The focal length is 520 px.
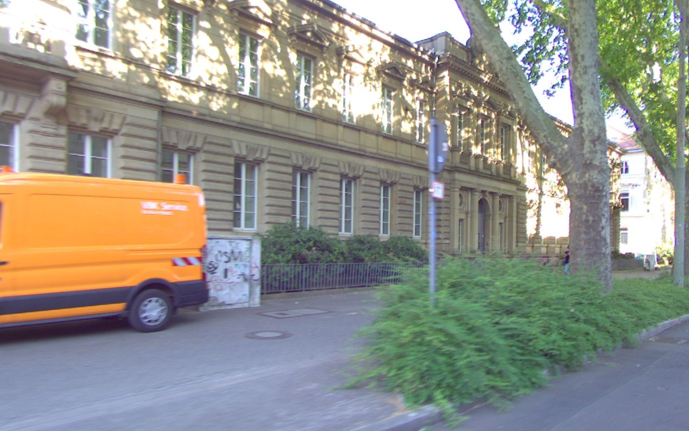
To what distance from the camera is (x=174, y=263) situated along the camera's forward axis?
8.74 metres

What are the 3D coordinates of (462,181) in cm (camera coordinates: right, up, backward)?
(578, 157, -2564)

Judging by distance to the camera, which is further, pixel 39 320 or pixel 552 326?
pixel 39 320

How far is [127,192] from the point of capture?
8.26m

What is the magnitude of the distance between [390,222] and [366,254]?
5375mm

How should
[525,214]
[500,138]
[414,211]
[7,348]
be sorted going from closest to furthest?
[7,348]
[414,211]
[500,138]
[525,214]

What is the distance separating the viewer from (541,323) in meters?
6.36

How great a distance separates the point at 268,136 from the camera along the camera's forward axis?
1791cm

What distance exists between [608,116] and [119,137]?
1151cm

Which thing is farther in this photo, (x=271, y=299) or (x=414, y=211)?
(x=414, y=211)

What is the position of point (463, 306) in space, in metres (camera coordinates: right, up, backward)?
(1.28, -0.94, -5.54)

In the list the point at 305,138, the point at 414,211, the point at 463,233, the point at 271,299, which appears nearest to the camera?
the point at 271,299

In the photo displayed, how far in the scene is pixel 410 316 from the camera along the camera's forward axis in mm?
5838

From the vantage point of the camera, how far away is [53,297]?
733cm

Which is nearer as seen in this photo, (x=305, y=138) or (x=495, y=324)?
(x=495, y=324)

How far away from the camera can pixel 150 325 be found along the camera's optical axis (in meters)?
8.41

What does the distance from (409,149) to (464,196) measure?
4.62 m

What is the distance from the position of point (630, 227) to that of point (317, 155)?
167 feet

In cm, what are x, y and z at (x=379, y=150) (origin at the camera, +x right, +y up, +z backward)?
(149, 264, -2225)

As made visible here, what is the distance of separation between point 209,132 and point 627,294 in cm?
1216

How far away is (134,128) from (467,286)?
34.5 feet

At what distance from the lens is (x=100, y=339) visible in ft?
25.0

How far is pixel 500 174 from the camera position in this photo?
28.2 metres
